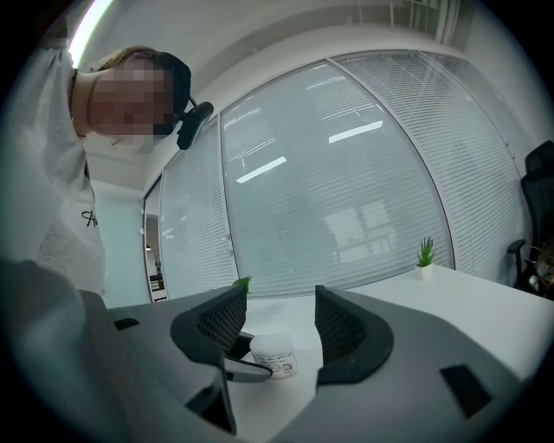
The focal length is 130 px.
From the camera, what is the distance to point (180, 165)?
1100 millimetres

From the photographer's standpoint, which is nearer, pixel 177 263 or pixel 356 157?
pixel 356 157

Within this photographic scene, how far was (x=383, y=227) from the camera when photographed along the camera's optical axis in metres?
0.445

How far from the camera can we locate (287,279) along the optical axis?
0.574 metres

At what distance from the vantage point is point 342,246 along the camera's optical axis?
503mm

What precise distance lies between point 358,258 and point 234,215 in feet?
2.155

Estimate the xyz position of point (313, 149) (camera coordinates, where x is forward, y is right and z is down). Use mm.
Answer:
(585, 171, -356)

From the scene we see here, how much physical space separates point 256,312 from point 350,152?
0.799 m

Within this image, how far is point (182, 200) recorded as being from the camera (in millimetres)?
983

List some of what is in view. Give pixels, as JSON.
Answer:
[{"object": "tub", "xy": [274, 354]}]

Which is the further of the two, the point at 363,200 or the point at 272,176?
the point at 272,176

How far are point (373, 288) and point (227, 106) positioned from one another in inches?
62.59

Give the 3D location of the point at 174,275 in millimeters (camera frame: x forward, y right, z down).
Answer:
(942, -939, 486)

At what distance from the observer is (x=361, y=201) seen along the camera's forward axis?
48.7 centimetres

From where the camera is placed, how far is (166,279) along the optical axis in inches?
39.42

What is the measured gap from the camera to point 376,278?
1.416ft

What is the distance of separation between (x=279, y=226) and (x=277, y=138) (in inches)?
19.77

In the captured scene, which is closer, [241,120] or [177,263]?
[241,120]
